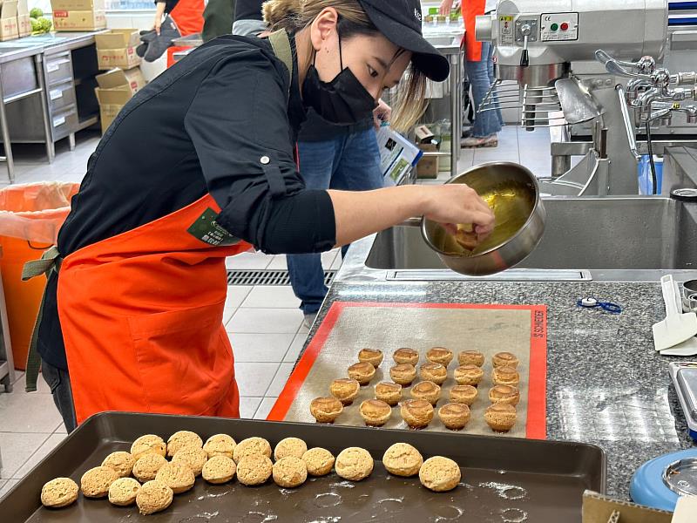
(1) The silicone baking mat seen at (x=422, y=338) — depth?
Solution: I'd estimate 2.18 metres.
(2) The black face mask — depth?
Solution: About 1.98 metres from the camera.
